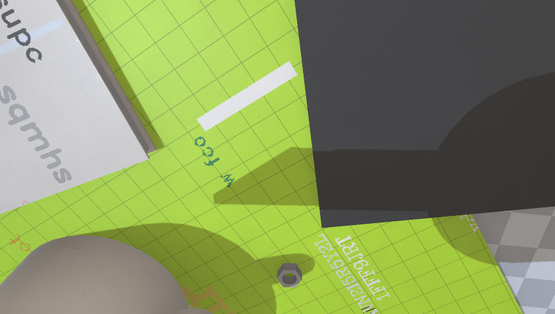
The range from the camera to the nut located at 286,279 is 7.1 in.
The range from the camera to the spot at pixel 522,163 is 5.9 in.
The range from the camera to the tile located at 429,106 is 5.6 in.
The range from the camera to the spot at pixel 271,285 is 7.3 in.
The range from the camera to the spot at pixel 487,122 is 5.7 in.
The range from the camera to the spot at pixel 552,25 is 5.1 in.
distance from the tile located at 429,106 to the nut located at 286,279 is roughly 3.8 in
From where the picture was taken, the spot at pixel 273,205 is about 6.6 in away.
